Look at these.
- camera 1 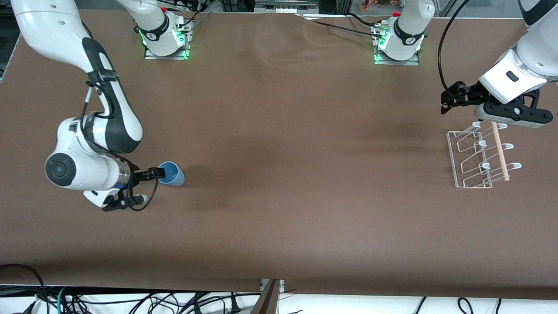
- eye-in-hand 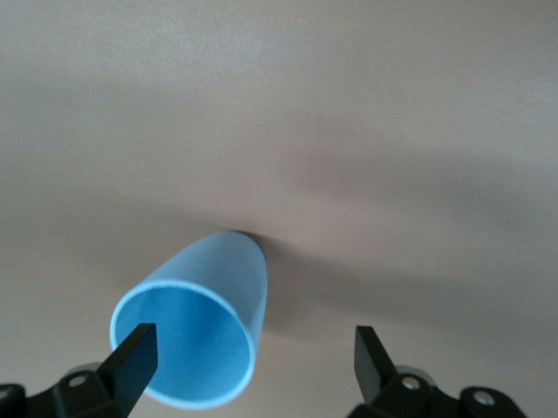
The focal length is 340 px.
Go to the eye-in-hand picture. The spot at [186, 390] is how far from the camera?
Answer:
About 19.5 cm.
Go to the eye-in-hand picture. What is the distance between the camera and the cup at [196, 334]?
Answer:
About 23.2 cm.
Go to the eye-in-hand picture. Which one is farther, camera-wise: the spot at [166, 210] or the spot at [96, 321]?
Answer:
The spot at [96, 321].
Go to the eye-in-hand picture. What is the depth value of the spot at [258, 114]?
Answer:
About 23.6 cm.
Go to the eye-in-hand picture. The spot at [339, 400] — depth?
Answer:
About 30.2 cm.
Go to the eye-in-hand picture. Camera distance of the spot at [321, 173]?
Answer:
About 24.3 cm.
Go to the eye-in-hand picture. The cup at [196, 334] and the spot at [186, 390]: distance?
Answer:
About 4.2 cm.
